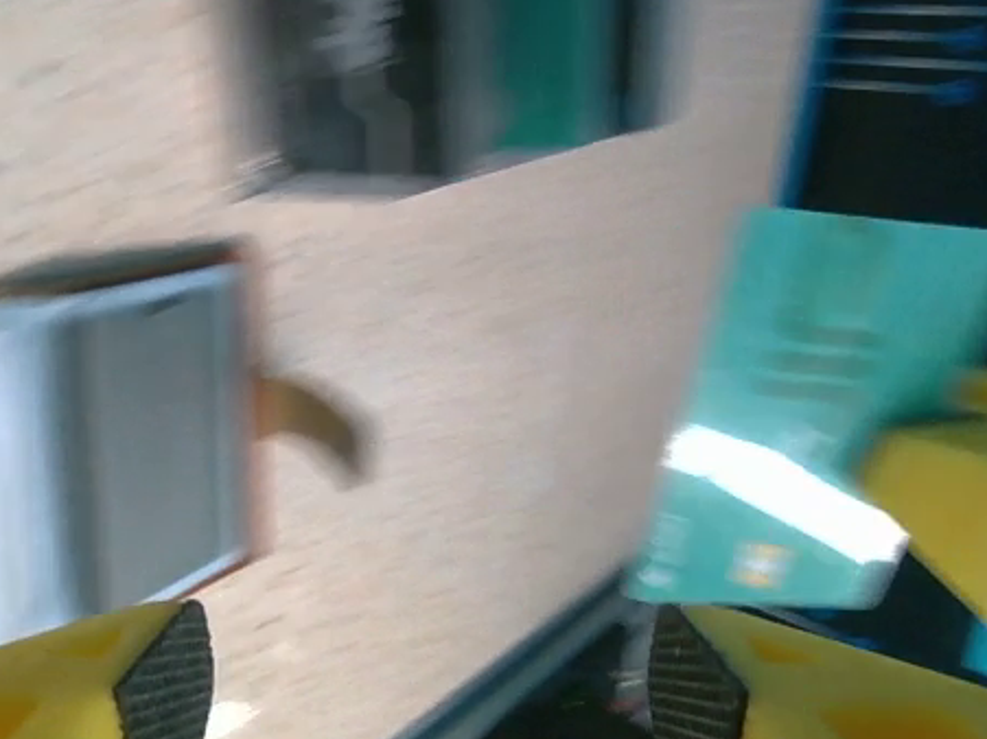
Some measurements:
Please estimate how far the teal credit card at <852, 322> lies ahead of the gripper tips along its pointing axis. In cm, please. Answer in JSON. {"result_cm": 7.0}
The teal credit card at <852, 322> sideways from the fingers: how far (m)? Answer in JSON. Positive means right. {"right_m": 0.075}
